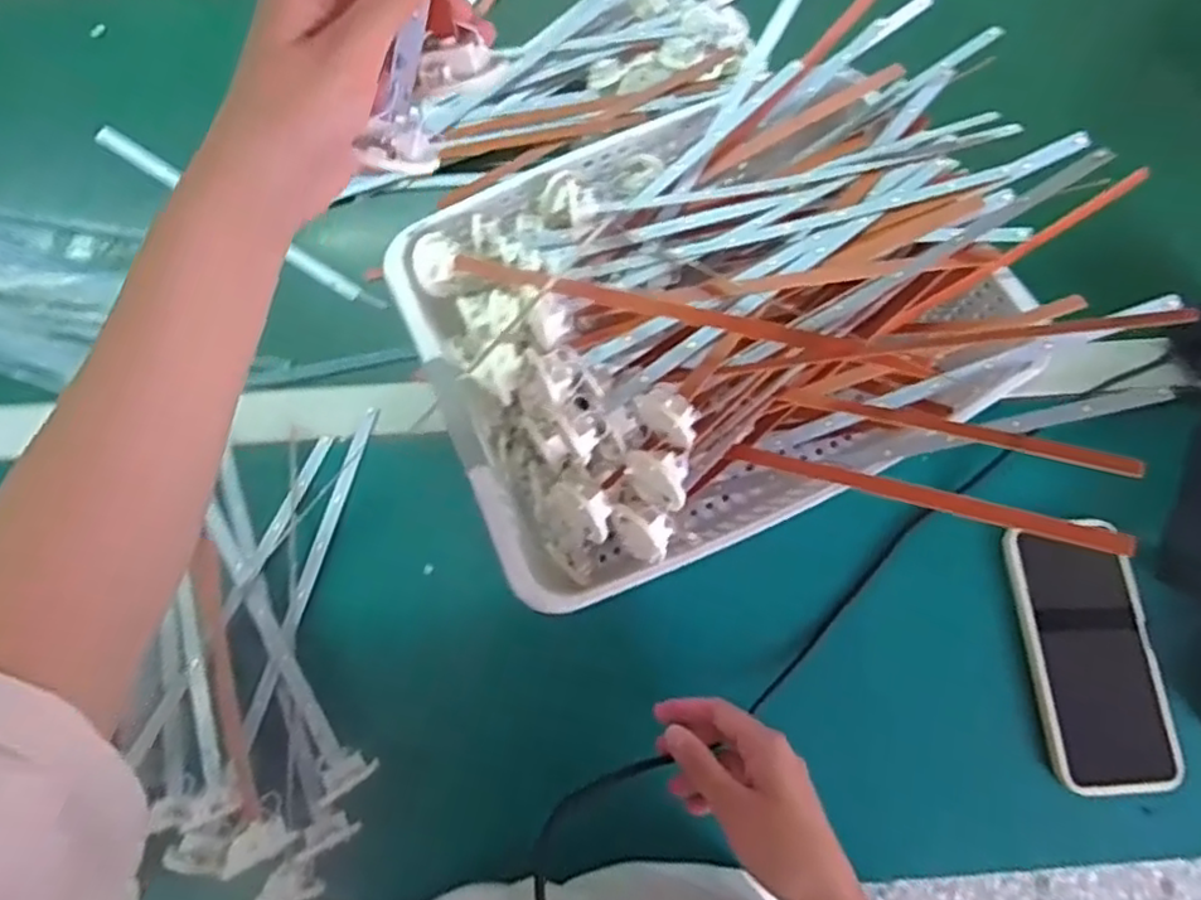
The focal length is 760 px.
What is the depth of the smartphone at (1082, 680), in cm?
50.4
